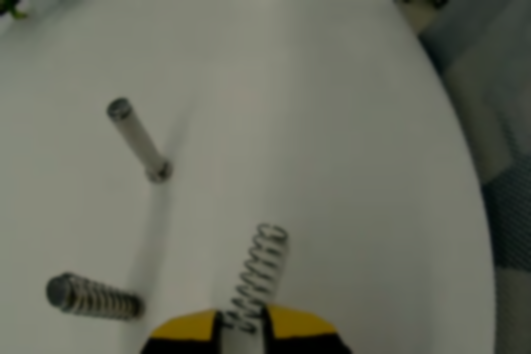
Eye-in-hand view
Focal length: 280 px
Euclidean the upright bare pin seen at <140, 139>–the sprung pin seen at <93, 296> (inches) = 3
